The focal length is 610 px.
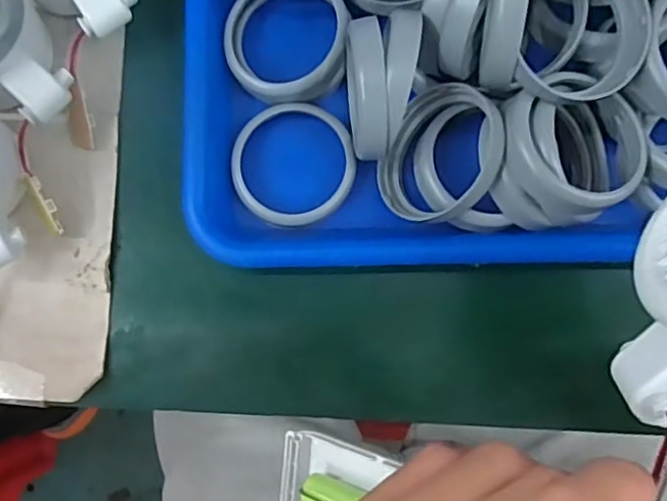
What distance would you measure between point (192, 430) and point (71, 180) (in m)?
0.234

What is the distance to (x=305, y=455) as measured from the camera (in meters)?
0.237

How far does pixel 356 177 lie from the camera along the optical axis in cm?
29.3

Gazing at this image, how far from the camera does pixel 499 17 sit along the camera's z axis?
0.241 meters

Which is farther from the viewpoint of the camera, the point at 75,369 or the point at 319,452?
the point at 75,369

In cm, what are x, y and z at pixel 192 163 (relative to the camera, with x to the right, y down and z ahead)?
(-6.4, -3.9, 26.9)

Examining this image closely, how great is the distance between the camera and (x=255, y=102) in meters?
0.297

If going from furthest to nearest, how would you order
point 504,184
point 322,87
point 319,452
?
point 322,87, point 504,184, point 319,452

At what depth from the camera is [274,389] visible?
28.3cm

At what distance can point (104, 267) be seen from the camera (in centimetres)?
28.0

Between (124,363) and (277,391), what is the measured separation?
7.4 centimetres

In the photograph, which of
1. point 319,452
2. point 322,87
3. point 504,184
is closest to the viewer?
point 319,452

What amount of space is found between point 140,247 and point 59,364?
0.068 metres

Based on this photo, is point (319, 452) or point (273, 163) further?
point (273, 163)

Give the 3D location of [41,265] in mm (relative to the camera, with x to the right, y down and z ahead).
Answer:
(-144, 7, 279)

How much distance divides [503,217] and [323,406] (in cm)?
11.5

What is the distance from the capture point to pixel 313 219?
0.287 meters

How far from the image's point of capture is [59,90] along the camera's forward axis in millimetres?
265

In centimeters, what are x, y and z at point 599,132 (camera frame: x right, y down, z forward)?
(11.4, -5.1, 29.4)

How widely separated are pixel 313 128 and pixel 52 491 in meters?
0.885

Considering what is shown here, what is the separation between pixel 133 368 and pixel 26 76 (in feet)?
0.470

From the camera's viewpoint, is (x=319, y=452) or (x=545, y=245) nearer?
(x=319, y=452)

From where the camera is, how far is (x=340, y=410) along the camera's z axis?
0.933 feet
